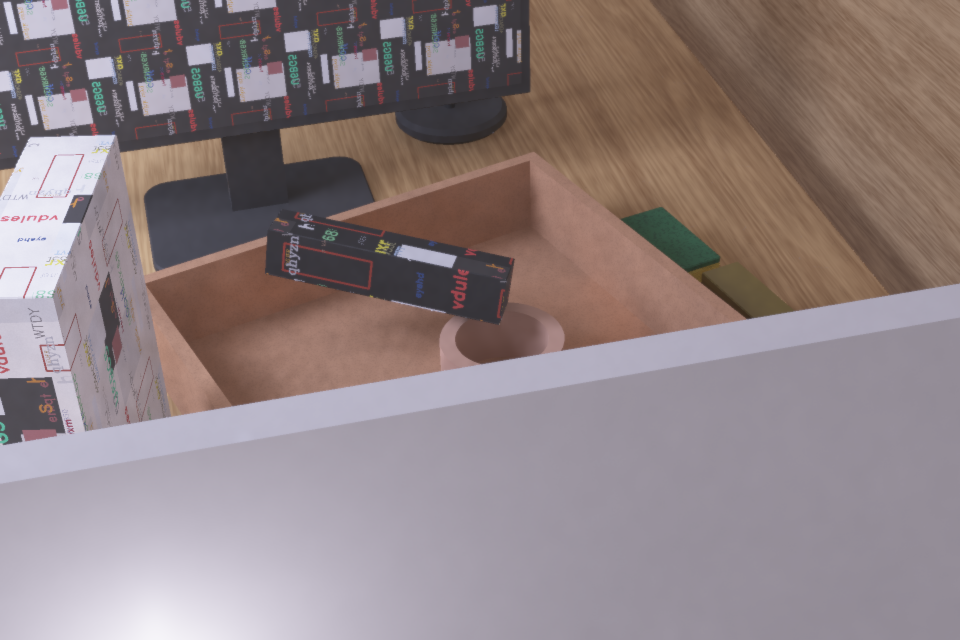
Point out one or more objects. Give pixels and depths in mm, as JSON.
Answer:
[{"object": "box", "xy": [389, 266], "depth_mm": 1214}]

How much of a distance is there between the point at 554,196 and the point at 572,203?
0.031m

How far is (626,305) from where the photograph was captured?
4.339 ft

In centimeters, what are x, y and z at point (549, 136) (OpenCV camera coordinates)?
(7.3, -19.4, 158.7)

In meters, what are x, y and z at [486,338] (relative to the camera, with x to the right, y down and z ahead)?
(0.005, 0.015, 1.257)

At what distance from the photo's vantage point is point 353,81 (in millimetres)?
1406

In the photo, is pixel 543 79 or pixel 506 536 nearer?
pixel 506 536

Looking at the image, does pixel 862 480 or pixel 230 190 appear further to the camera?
pixel 230 190

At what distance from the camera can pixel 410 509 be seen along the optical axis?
544 mm

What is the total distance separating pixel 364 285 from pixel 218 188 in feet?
1.100

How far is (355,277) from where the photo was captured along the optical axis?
1226 mm

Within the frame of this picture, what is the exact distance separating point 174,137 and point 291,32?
14.8 cm

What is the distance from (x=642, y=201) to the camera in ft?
4.839

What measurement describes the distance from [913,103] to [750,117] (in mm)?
414

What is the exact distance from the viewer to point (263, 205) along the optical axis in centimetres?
146.8

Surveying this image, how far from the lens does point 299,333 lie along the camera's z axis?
1308 millimetres

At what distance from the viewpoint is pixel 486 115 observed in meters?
1.591

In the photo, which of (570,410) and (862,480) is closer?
(570,410)
